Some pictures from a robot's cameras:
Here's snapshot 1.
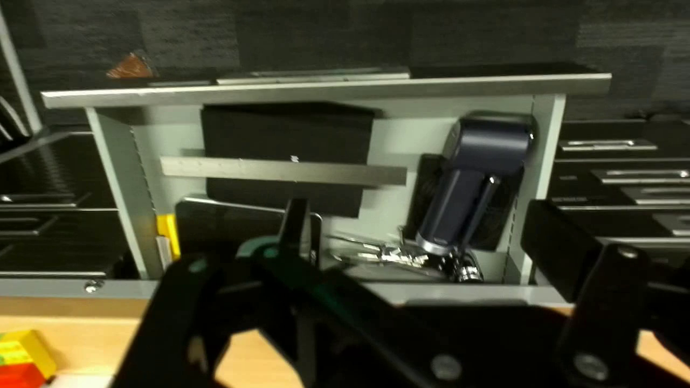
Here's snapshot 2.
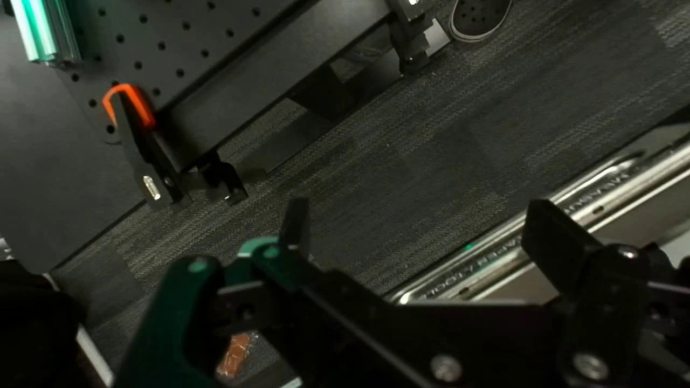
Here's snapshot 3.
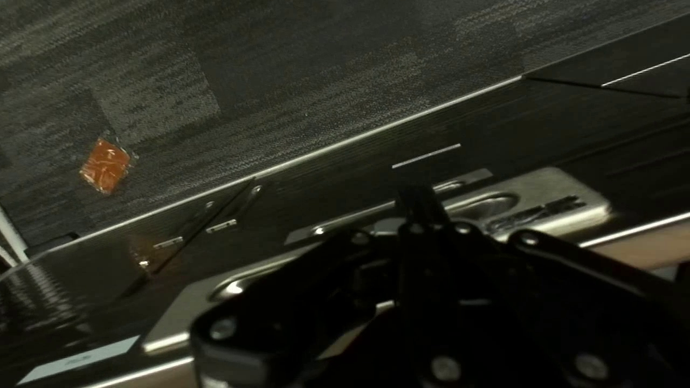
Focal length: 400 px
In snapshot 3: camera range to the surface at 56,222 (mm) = 896
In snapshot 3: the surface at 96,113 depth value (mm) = 819
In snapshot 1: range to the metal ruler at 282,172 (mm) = 497
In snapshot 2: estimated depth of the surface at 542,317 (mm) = 91
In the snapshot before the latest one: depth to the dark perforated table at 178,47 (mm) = 343
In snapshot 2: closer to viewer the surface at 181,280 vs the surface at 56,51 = surface at 181,280
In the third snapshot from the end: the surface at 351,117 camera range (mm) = 457
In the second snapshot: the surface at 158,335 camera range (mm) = 82
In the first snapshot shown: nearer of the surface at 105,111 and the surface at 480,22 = surface at 105,111
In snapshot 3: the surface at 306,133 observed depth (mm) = 795
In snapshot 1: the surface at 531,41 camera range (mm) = 1182
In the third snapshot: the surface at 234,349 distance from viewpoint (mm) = 80
